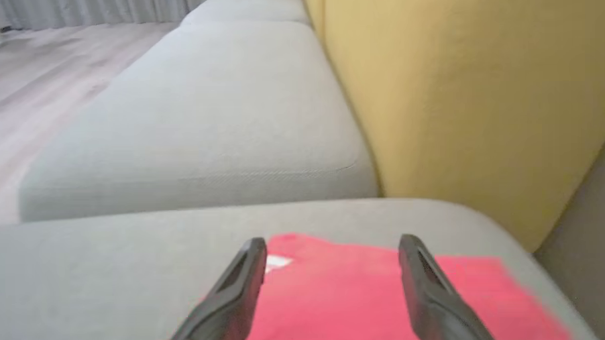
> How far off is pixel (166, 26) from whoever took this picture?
3167mm
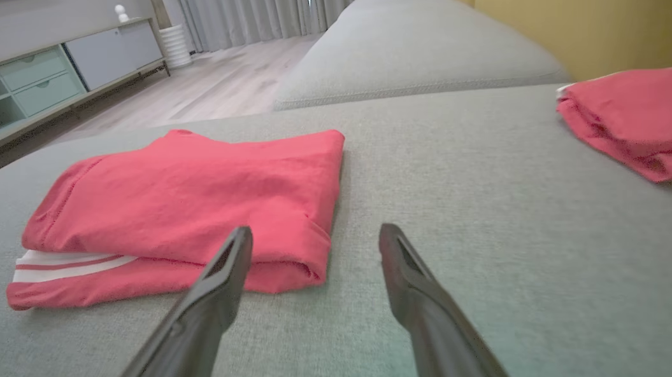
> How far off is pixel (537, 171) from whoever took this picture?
230mm
